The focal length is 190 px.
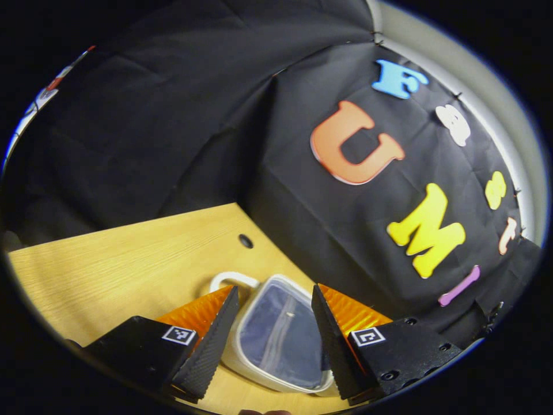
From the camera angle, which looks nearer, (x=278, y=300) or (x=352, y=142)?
(x=278, y=300)

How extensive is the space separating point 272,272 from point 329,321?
15.26 inches

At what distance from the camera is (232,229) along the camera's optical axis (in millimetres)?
459

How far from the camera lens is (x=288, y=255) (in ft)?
1.980

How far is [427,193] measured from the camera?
0.499 metres

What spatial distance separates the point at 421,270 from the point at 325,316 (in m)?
0.698

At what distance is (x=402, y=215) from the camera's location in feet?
1.711

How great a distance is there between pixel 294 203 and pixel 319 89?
487 millimetres

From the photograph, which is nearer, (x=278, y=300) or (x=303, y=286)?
(x=278, y=300)

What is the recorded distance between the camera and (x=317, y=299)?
12.3 cm

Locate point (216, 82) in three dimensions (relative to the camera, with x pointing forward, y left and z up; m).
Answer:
(0.420, 0.186, 0.437)

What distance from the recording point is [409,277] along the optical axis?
51.7 cm

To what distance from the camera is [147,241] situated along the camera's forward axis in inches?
8.26

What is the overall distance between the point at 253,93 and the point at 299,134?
0.795 ft

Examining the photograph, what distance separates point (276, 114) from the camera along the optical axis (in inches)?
21.73

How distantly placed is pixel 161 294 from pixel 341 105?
75.0cm

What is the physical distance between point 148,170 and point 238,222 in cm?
35.8

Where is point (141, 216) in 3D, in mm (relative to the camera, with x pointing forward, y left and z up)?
(561, 511, -35)

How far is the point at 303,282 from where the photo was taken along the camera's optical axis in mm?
538

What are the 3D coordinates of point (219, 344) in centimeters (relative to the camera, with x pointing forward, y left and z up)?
(7.4, 3.4, -8.9)

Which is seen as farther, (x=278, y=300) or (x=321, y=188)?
(x=321, y=188)
